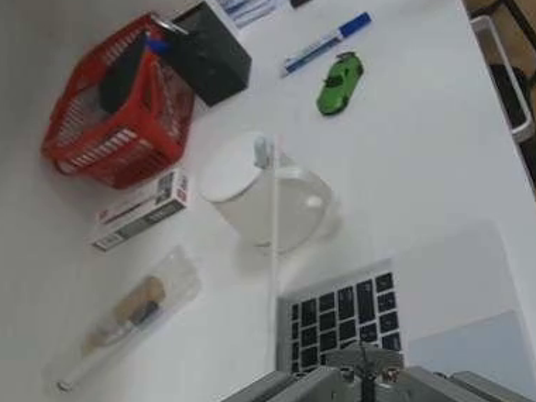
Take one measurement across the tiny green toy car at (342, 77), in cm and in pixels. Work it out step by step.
Actual size ≈ 8.4 cm
Edges: (324, 115), (354, 54)
Size in pixels = √((354 - 324)² + (115 - 54)²) = 68 px
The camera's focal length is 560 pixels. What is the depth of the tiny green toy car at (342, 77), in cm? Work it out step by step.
Depth = focal length · actual size / size in pixels = 560 · 8.4 / 68 = 69.2 cm
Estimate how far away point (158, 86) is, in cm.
74.9
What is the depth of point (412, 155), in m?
0.548
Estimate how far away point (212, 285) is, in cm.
59.5
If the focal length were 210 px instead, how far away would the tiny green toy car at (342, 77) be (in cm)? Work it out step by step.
Depth = focal length · actual size / size in pixels = 210 · 8.4 / 68 = 25.9 cm
